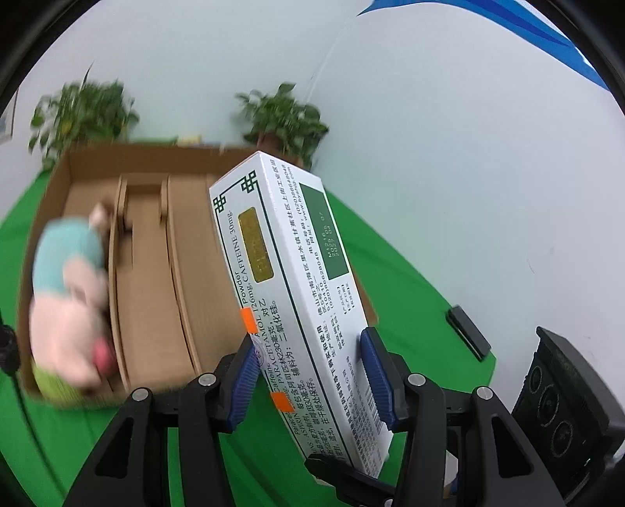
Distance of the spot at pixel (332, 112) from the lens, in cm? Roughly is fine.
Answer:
It's roughly 99 cm from the lens.
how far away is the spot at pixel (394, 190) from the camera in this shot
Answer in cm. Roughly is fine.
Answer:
Looks like 80 cm.
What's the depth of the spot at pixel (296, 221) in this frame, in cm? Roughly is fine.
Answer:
Close to 11 cm.
